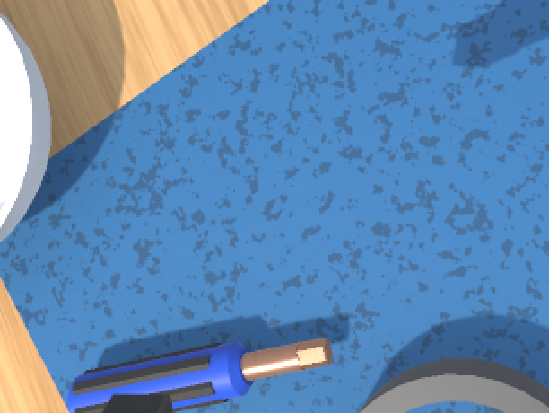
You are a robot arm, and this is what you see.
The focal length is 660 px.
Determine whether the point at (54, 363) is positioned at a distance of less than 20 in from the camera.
Yes
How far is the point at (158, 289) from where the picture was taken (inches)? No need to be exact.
11 in
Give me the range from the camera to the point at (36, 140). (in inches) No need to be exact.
10 in
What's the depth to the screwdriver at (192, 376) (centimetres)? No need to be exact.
24 cm
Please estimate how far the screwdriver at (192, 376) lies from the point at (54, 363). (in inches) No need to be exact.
3 in
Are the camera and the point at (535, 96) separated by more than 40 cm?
No
